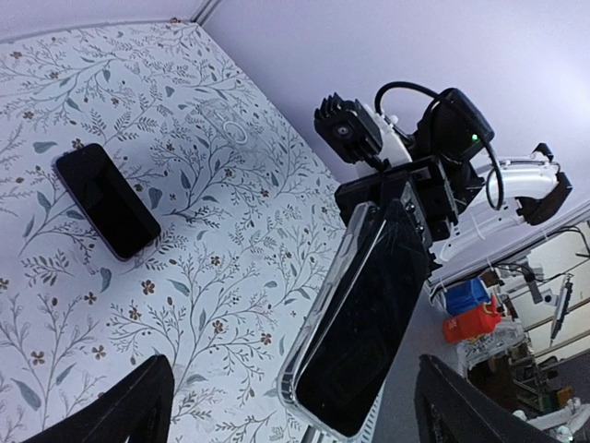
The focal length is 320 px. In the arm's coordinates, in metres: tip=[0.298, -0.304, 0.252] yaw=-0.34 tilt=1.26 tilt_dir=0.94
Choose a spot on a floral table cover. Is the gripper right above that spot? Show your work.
Floral table cover: pixel (216, 297)
Spot straight below the gripper: (118, 396)
Offset right in the image: about 0.092 m
Offset up in the image: about 0.144 m
Image right, in the arm's axes = (cos(yaw), sin(yaw)) = (cos(-0.34), sin(-0.34)) = (0.943, -0.333)
Image up, in the arm's axes = (-sin(yaw), cos(yaw)) = (0.333, 0.943)
Move = offset right * image right + offset up * image up = 0.092 * (0.943, -0.333) + 0.144 * (0.333, 0.943) = (0.135, 0.105) m
Goal = tip + move = (0.298, -0.304) + (0.135, 0.105) = (0.433, -0.199) m
Length of the move = sqrt(0.135^2 + 0.105^2) = 0.171 m
Lined up (within 0.02 m)? 0.171 >= 0.02, so no
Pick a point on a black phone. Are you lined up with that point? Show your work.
Black phone: pixel (97, 185)
Spot straight below the gripper: (118, 396)
Offset right in the image: about -0.094 m
Offset up in the image: about 0.209 m
Image right, in the arm's axes = (cos(yaw), sin(yaw)) = (cos(-0.34), sin(-0.34)) = (0.943, -0.333)
Image up, in the arm's axes = (-sin(yaw), cos(yaw)) = (0.333, 0.943)
Move = offset right * image right + offset up * image up = -0.094 * (0.943, -0.333) + 0.209 * (0.333, 0.943) = (-0.019, 0.228) m
Goal = tip + move = (0.298, -0.304) + (-0.019, 0.228) = (0.279, -0.076) m
Length of the move = sqrt((-0.019)^2 + 0.228^2) = 0.229 m
Lined up (within 0.02 m)? 0.229 >= 0.02, so no
